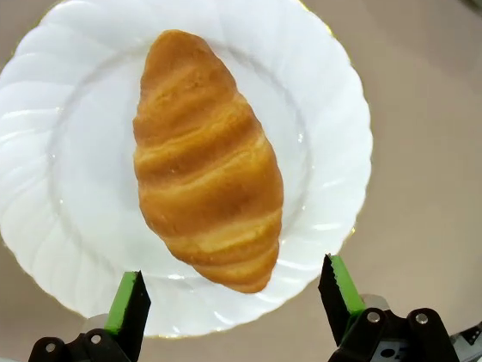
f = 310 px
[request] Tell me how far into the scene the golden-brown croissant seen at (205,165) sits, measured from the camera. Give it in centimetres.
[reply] 12.6 centimetres or so.
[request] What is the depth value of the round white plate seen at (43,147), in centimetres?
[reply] Depth: 14.4 centimetres.
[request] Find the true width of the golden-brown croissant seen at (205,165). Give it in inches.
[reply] Looks like 2.5 inches.
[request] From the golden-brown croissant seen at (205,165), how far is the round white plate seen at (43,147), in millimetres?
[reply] Straight line: 86 millimetres.
